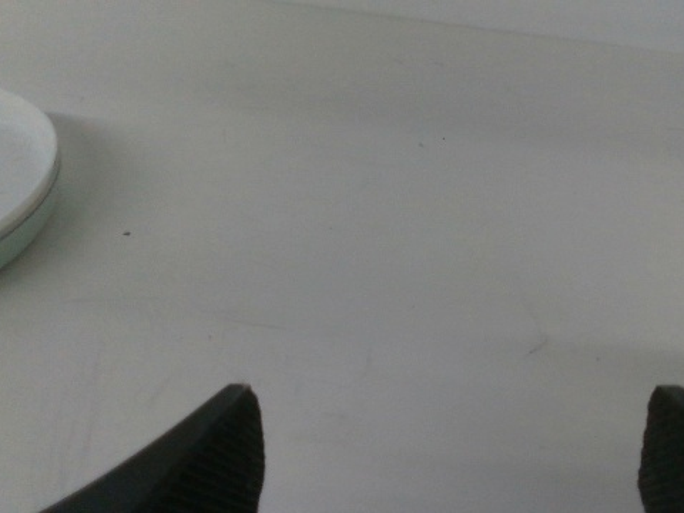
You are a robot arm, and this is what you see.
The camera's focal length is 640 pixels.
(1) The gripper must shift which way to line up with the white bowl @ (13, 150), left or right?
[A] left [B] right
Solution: A
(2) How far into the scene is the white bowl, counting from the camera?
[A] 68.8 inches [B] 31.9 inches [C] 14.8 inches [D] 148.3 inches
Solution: C
